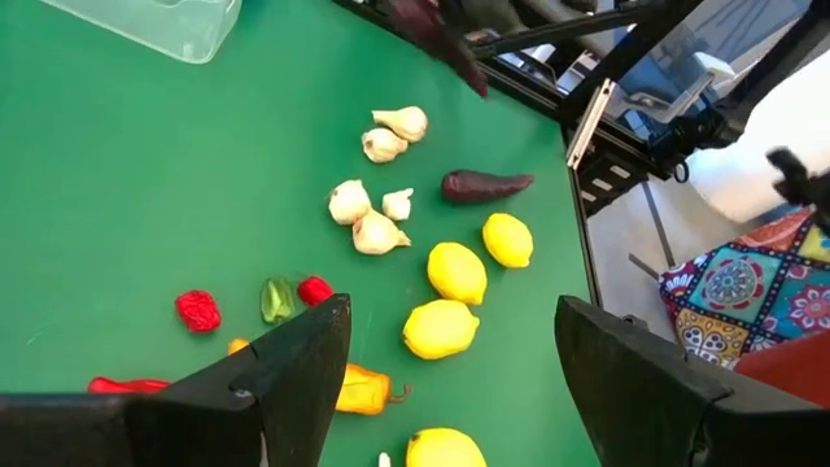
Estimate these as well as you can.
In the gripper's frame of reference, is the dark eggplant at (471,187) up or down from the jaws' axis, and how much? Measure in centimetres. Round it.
6 cm down
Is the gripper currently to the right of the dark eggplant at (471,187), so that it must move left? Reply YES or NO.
NO
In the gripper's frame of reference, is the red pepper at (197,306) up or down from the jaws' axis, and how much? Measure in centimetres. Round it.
10 cm down
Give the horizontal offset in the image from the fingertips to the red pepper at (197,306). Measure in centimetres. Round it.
17 cm to the left
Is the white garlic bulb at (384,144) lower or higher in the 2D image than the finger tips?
Higher
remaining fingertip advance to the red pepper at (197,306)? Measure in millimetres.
About 172 mm
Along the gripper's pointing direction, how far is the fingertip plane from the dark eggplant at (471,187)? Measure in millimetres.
About 390 mm
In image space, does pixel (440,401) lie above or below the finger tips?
Below
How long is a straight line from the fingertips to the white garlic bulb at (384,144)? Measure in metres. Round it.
About 0.39 m
